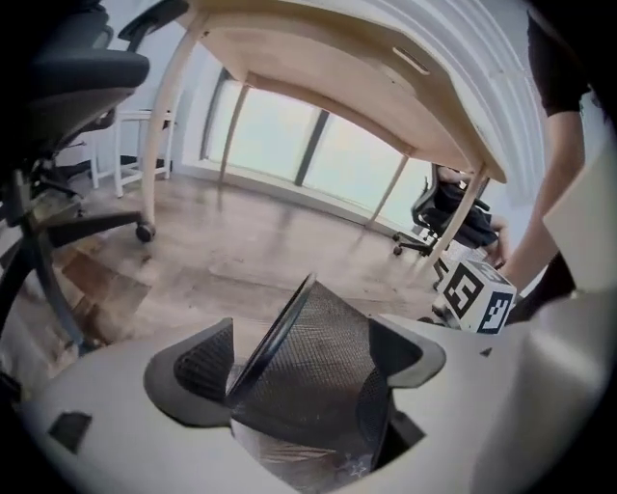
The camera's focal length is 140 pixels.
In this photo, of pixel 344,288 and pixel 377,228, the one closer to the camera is pixel 344,288.
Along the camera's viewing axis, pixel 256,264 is 45.8 cm out.
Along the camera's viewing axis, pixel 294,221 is 81.1 cm out.
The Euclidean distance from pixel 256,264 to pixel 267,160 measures 111.1 cm.
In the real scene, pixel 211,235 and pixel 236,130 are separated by 110.8 cm, point to point.
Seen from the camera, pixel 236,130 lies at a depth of 98.4 cm.
